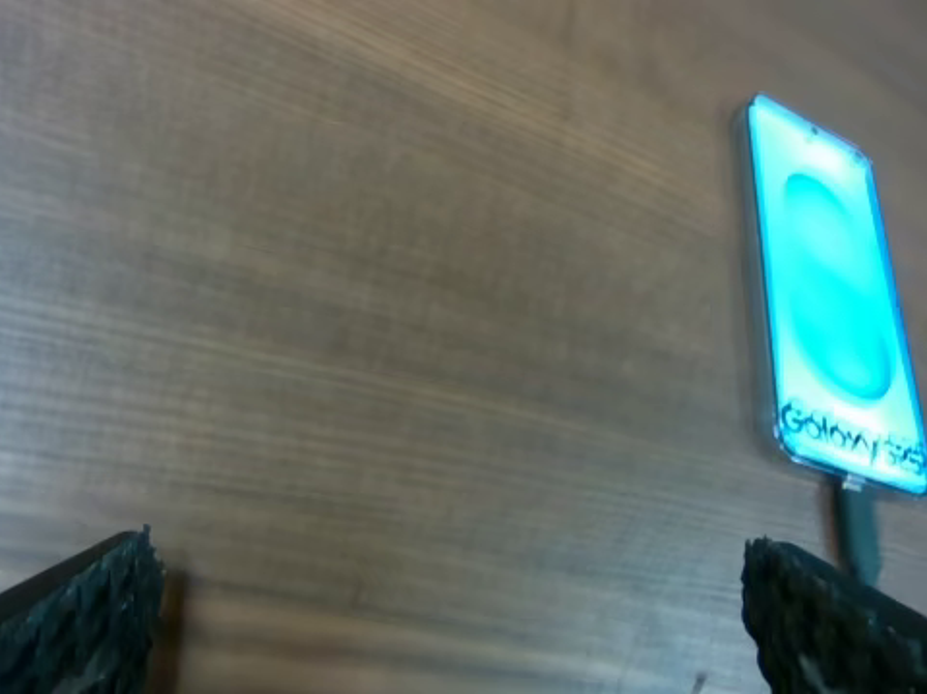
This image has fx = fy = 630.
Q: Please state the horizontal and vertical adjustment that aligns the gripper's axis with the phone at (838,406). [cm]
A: right: 12.0 cm, then down: 3.2 cm
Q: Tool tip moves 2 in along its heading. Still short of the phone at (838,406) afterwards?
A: yes
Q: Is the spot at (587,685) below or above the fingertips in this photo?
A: below
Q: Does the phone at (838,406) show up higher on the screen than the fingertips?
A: yes
